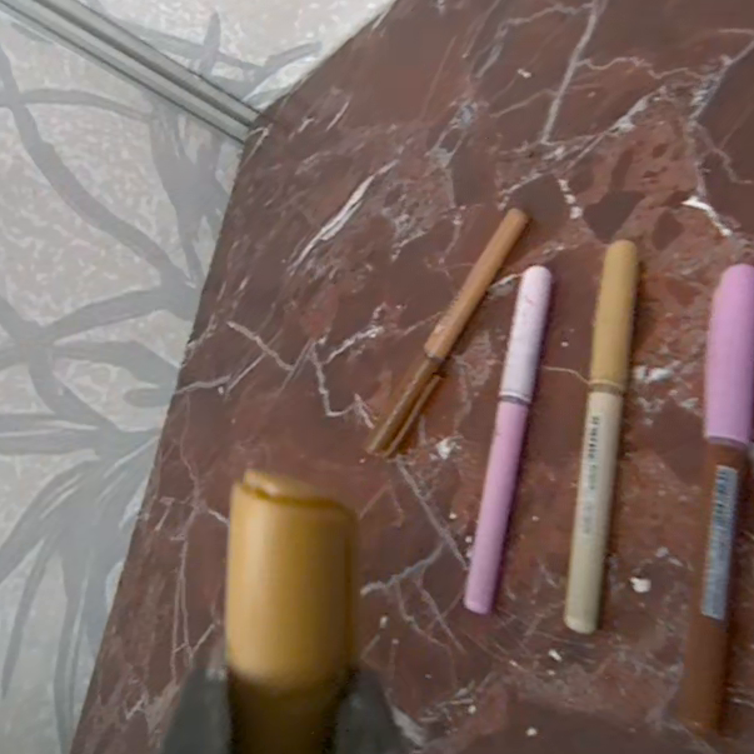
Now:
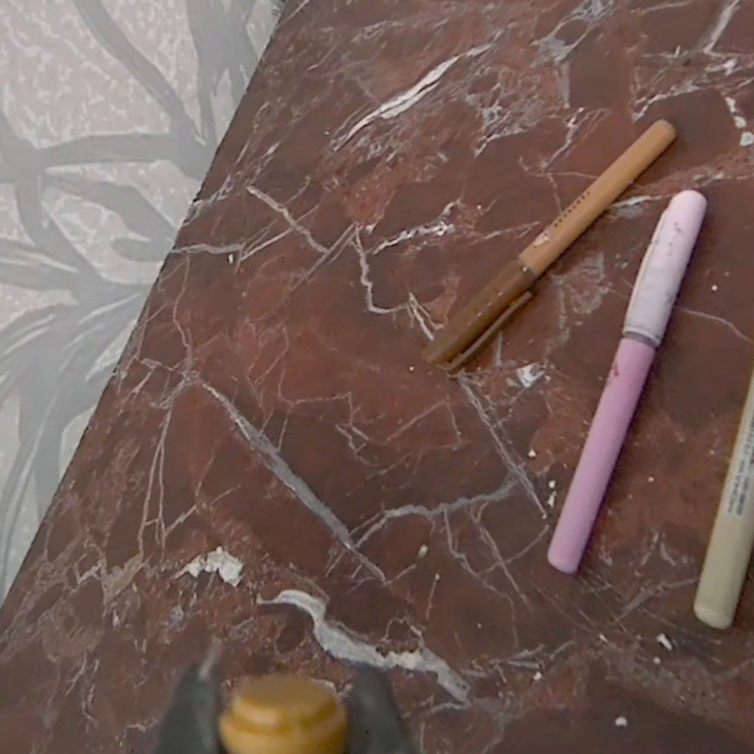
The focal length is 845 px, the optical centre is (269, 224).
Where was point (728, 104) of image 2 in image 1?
[561, 185]
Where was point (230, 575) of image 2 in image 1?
hidden
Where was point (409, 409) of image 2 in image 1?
[364, 498]
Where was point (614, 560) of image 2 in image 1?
[516, 594]
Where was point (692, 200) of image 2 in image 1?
[537, 273]
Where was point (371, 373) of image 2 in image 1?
[334, 472]
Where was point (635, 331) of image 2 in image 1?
[507, 394]
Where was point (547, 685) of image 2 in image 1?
[479, 715]
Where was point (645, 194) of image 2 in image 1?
[512, 273]
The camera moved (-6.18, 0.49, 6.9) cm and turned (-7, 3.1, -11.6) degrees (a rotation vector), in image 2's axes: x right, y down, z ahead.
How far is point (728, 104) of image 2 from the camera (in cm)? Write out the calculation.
Same point in image 1: (561, 185)
Lens distortion: small
With the camera's turn undone = (561, 185) rotated by (7, -3.1, 11.6) degrees = (526, 138)
Parallax in x = 526 - 728 = -202 px
Pixels from centre = 526 - 269 = 257 px
Depth = (focal length × move right - pixels from centre × move ahead) / parallax = (845 × (-6.18) - 257 × 6.9) / (-202) = (-5222.1 - 1773.3) / (-202) = -6995.4 / (-202) = 34.6 cm
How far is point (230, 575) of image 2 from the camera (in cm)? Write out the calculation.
Same point in image 1: hidden, so can't triangulate
Estimated depth ≈ 42.0 cm
